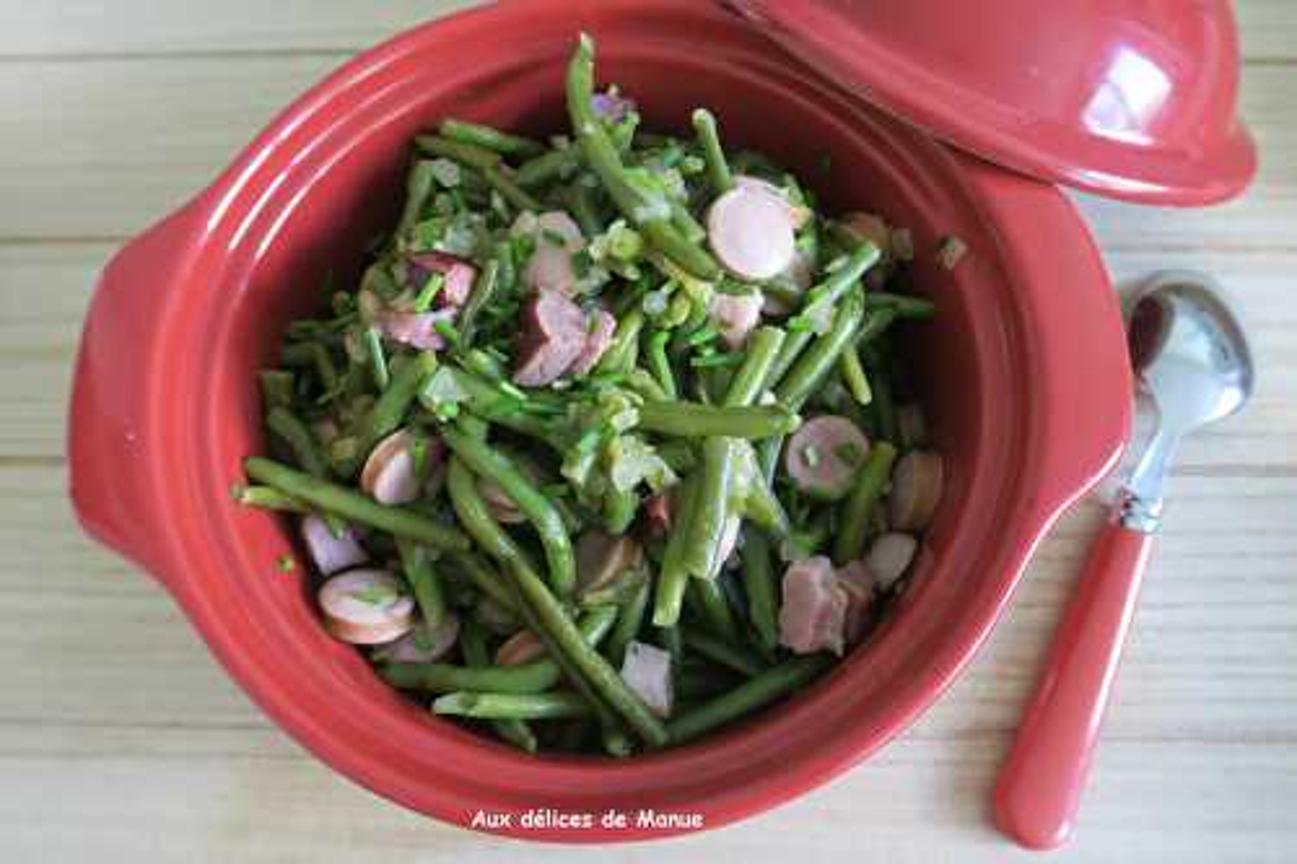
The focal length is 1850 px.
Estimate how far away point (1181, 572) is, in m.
0.569
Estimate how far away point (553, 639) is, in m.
0.510
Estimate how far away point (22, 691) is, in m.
0.574
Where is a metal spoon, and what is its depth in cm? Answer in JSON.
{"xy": [1106, 595], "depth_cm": 55.0}
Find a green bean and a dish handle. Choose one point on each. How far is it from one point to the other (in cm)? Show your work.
Green bean: pixel (548, 613), depth ≈ 50.3 cm
Dish handle: pixel (125, 393), depth ≈ 49.5 cm
Gap in the image plane ≈ 12.8 cm
Depth gap = 50.3 − 49.5 = 0.8 cm
Straight-line distance = √(gap in the image plane² + depth gap²) = √(12.8² + 0.8²) = 12.8 cm
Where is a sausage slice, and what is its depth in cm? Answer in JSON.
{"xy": [367, 608], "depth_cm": 51.1}
